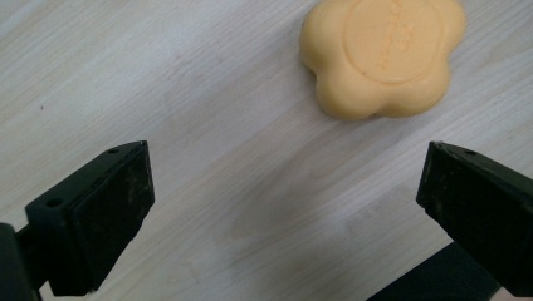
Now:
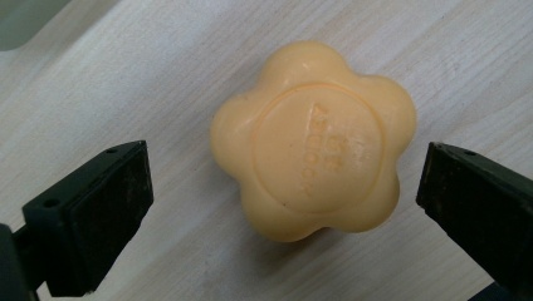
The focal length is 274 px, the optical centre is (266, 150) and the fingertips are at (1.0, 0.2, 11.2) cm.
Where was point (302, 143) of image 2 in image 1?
[381, 27]
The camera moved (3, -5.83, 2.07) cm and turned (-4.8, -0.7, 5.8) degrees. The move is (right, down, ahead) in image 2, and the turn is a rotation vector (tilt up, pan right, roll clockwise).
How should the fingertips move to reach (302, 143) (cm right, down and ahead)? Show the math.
Same point in image 1: (381, 27)
Lens distortion: small
Without the rotation = (381, 27) rotated by (4.8, 0.7, -5.8) degrees = (375, -14)
Parallax in y = -14 − 143 = -157 px
Pixels from centre = -14 − 150 = -164 px
Depth = (focal length × move down − pixels from centre × move ahead) ÷ parallax = (274 × (-5.83) − (-164) × 2.07) ÷ (-157) = (-1597.42 − (-339.48)) ÷ (-157) = -1257.94 ÷ (-157) = 8.0 cm
Right of the camera = (x − centre x) × depth ÷ focal length = (302 − 266) × 8.0 ÷ 274 = 1.1 cm
Down from the camera = (y − centre y) × depth ÷ focal length = (143 − 150) × 8.0 ÷ 274 = -0.2 cm
Offset = (right, down, depth) − fingertips = (1.1, -0.2, 8.0) − (1.0, 0.2, 11.2) = (0.1, -0.4, -3.2) cm
If I closed now, would that point be between the fingertips? maybe
